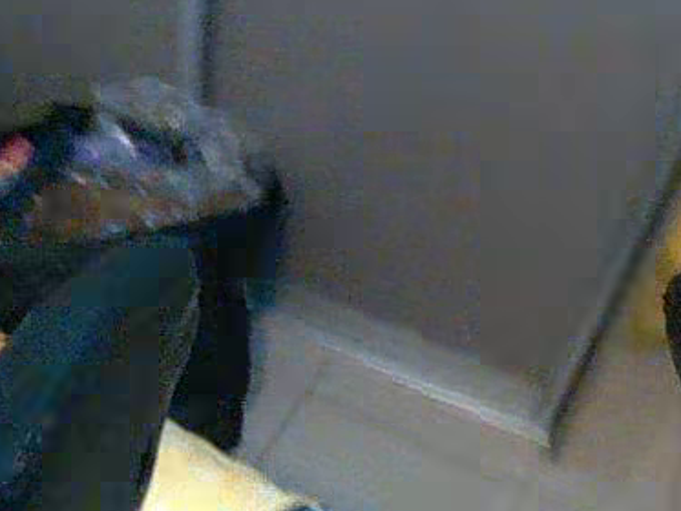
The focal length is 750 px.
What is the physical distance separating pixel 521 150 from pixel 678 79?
0.193 metres

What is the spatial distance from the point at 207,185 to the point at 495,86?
0.362 metres

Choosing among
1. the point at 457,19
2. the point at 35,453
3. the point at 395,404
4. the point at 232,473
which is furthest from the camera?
the point at 395,404

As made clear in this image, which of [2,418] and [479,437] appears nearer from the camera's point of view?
[2,418]

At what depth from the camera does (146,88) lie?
0.963 metres

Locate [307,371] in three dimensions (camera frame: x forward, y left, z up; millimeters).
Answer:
(1100, 47, -169)

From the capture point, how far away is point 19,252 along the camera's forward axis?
2.684 ft

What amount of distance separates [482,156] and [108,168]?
454 mm

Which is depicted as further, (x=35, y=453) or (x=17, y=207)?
(x=17, y=207)

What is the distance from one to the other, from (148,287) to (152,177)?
0.832 m

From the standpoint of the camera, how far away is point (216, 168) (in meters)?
0.918

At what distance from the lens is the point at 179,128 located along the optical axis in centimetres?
93.9

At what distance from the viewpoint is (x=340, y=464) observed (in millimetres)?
991

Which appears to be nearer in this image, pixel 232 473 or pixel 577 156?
pixel 232 473

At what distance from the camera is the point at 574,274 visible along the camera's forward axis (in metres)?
0.961

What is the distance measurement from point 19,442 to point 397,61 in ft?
2.820

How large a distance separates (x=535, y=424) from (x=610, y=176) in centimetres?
39.5

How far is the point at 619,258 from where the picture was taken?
92.0cm

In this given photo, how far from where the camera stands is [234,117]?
3.307 feet

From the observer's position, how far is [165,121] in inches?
37.03

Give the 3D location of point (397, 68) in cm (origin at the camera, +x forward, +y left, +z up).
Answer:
(88.6, -6.8, 22.5)

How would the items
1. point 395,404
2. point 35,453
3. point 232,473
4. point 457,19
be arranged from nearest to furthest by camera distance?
1. point 35,453
2. point 232,473
3. point 457,19
4. point 395,404

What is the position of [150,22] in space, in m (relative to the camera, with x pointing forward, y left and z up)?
(0.937, 0.240, 0.294)
